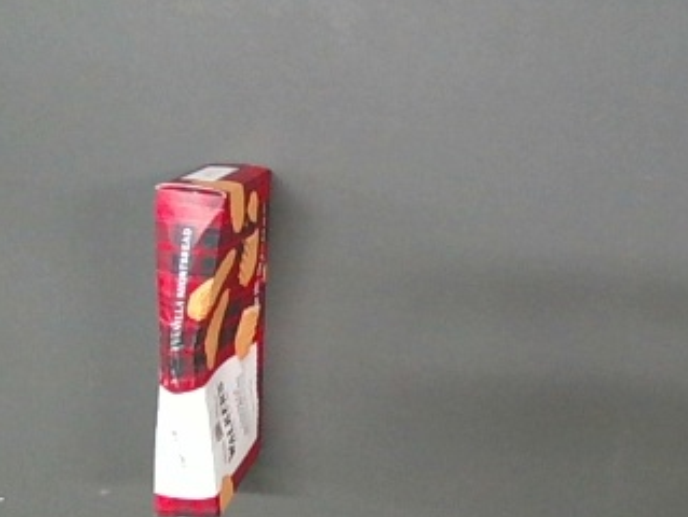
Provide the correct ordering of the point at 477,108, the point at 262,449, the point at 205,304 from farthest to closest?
1. the point at 262,449
2. the point at 477,108
3. the point at 205,304

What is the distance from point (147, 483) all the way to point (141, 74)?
0.972ft

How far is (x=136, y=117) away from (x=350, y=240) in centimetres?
15.3

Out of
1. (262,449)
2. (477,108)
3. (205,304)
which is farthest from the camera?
(262,449)

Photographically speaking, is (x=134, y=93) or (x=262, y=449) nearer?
(x=134, y=93)

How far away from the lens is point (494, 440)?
56.7cm

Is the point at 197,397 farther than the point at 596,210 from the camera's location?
No

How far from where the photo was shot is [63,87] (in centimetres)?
53.2

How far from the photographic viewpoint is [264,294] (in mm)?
548

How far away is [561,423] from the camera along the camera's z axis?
560mm

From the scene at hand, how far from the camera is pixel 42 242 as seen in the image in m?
0.56

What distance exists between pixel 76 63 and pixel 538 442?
387mm

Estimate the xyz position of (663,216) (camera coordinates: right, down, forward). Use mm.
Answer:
(203, -27, 516)

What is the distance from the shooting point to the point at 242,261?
491 mm

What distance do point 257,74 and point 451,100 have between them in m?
0.12

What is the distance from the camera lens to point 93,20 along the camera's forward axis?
1.710ft

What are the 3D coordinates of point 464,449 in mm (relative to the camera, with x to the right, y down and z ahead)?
(84, 132, 570)

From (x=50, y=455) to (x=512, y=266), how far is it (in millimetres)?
343

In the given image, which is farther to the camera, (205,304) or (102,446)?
(102,446)

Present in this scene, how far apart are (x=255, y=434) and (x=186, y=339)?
120 mm

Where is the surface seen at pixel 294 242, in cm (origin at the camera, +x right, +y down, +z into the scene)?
(-3.1, -1.0, 54.4)

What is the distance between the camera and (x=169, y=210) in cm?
45.9

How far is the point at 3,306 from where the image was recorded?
57.0 centimetres
